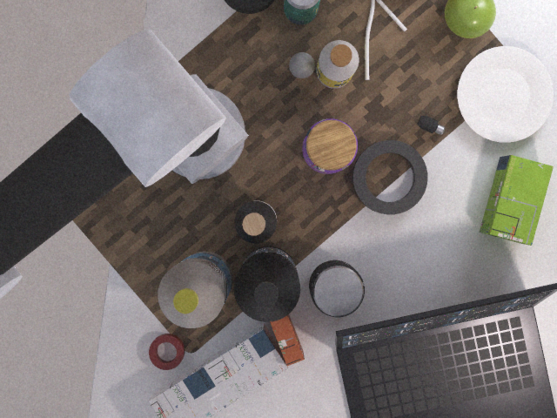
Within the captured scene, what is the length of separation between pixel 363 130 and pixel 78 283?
1041mm

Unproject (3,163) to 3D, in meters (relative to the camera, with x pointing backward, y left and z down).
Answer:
(-2.285, 0.651, -0.108)

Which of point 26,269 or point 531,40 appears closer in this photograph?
point 531,40

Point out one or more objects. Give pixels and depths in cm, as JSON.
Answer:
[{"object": "laptop", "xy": [451, 362], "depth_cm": 149.1}, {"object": "jar", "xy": [330, 146], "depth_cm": 138.2}]

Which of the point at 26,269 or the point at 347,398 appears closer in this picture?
the point at 347,398

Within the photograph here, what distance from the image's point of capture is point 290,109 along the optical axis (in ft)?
4.91

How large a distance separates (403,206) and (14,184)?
0.66 metres

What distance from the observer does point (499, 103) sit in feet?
4.90

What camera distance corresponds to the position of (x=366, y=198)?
1475mm

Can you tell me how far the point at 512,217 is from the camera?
1.43 metres

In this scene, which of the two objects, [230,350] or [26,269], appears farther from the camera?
[26,269]

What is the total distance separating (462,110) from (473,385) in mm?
425

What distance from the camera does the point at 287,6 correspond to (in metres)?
1.40

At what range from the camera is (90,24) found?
89.76 inches

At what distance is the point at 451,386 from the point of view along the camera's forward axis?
149.1 centimetres

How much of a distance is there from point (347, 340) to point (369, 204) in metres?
0.22

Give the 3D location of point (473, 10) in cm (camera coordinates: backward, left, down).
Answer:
(-142.4, -28.9, -29.4)

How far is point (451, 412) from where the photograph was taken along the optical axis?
1.49 m
